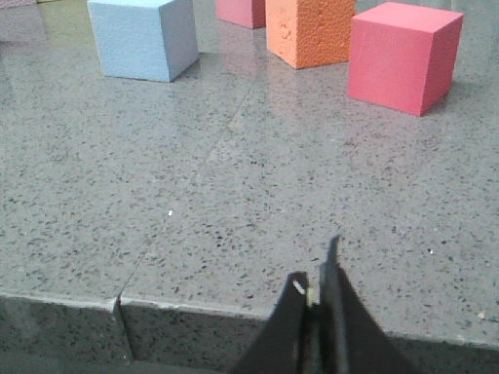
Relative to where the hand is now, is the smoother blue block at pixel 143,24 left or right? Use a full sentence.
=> The smoother blue block at pixel 143,24 lies to the gripper's left.
